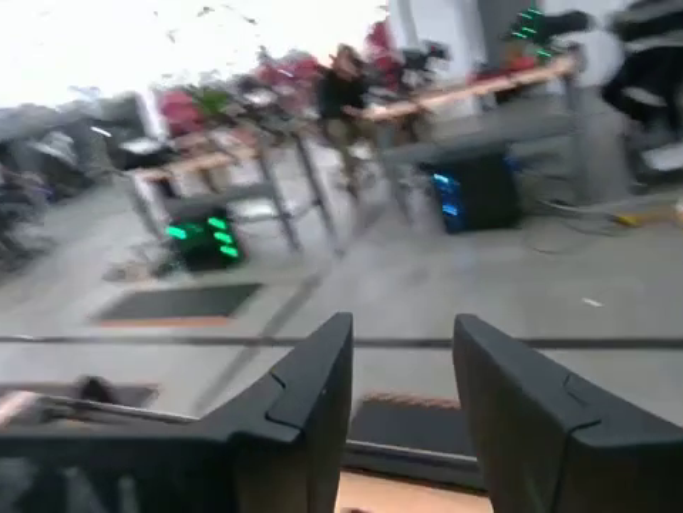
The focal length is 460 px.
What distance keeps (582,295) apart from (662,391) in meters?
0.634

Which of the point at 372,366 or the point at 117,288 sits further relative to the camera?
the point at 117,288

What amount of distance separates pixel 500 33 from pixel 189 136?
2.570 meters

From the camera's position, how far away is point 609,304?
1.901m

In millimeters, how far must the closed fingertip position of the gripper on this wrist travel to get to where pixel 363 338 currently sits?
2204

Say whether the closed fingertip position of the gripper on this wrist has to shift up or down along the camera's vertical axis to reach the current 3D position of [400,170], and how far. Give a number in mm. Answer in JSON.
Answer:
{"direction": "up", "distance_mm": 637}

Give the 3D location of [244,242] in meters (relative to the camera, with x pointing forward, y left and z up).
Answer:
(4.291, 0.889, 0.124)

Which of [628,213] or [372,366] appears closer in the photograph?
[372,366]

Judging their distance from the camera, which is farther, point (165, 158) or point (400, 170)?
point (165, 158)

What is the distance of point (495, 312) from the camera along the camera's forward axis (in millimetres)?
2114

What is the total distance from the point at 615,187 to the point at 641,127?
437 millimetres

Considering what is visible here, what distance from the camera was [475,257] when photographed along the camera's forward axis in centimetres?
264.8

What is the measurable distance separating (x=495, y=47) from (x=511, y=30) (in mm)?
138

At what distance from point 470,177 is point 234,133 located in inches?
76.03

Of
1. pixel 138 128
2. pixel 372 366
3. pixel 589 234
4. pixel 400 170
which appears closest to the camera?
pixel 372 366

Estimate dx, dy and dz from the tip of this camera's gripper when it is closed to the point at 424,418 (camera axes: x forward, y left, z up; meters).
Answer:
(1.406, -0.261, -0.515)

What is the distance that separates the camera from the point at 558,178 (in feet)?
10.686

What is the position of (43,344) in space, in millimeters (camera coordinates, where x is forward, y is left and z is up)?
(3474, 2194, -646)

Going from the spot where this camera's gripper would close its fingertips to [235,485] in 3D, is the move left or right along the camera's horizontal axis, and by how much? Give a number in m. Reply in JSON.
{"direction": "left", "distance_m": 0.023}

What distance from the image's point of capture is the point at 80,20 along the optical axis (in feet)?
15.353

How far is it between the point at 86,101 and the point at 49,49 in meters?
0.560

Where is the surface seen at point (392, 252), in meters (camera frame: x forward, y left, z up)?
(3.095, -0.341, 0.024)

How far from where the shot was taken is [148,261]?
450.5 centimetres

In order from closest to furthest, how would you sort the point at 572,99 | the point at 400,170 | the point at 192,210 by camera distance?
1. the point at 572,99
2. the point at 400,170
3. the point at 192,210

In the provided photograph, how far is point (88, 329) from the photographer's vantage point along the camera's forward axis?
11.403ft

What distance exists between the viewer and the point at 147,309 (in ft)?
11.466

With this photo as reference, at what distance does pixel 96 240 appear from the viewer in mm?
5293
